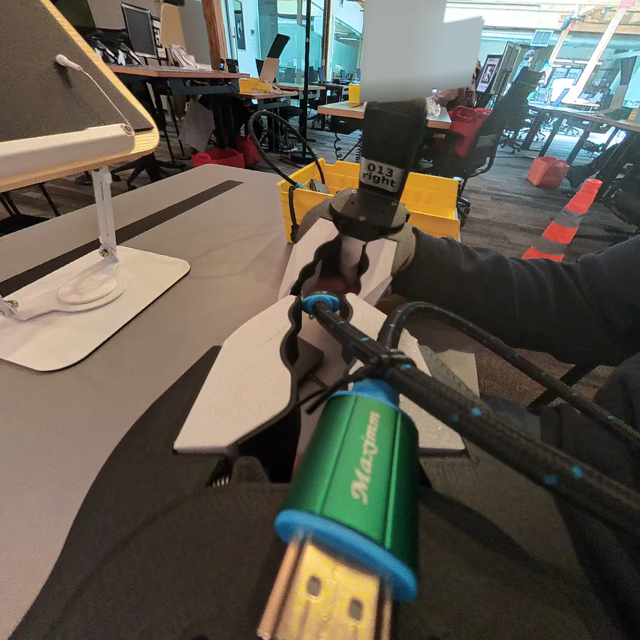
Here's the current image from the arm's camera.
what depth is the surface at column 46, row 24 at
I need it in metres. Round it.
0.3

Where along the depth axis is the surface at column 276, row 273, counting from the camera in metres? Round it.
0.4

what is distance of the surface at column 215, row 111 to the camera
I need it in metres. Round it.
2.7

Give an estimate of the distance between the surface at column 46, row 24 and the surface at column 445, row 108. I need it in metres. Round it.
2.6

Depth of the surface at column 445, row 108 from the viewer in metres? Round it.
2.1

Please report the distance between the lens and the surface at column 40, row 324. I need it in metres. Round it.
0.3

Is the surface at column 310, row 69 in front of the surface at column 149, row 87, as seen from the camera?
No

